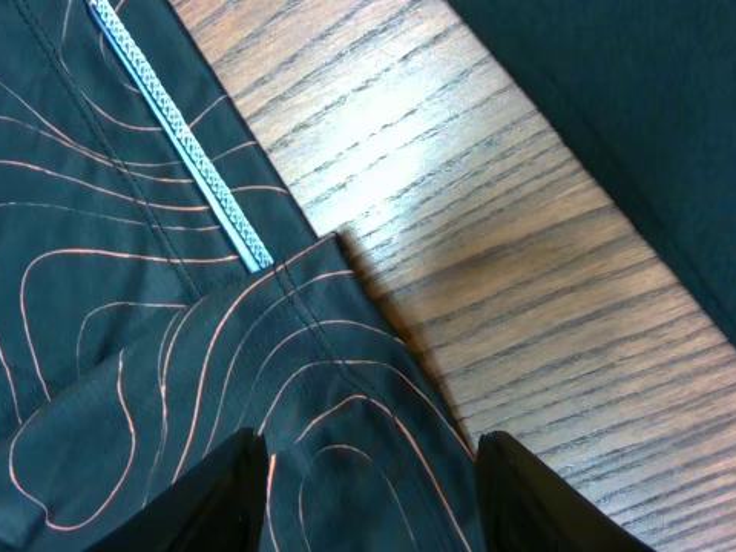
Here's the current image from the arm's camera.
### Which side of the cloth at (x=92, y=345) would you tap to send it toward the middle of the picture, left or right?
left

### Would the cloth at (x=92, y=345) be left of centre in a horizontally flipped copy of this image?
no

